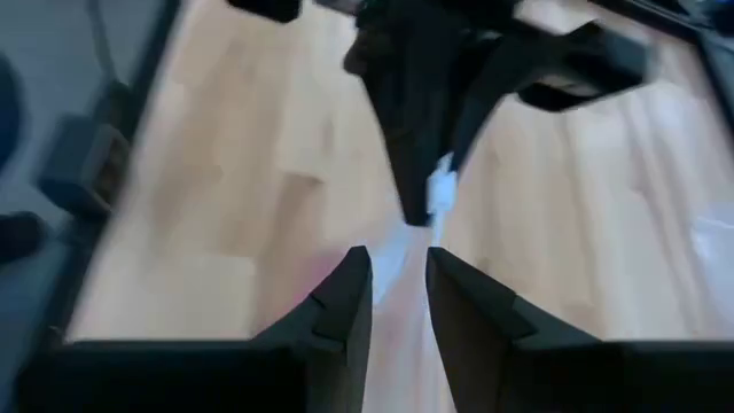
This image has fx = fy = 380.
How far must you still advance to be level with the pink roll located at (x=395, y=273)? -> 16.3 centimetres
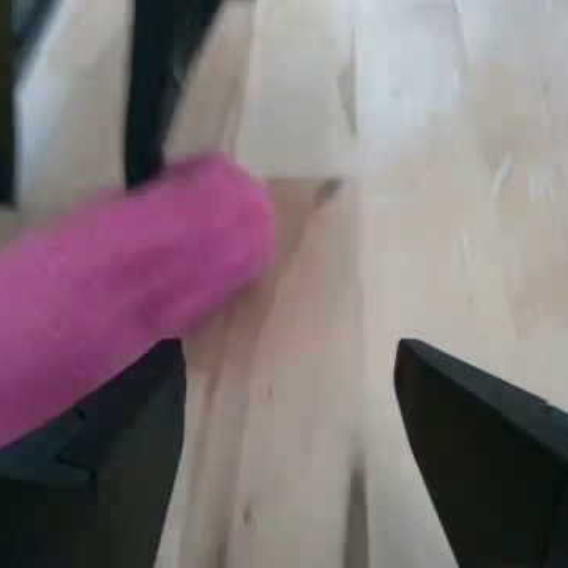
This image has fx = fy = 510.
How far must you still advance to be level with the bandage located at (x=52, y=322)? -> 0.8 centimetres
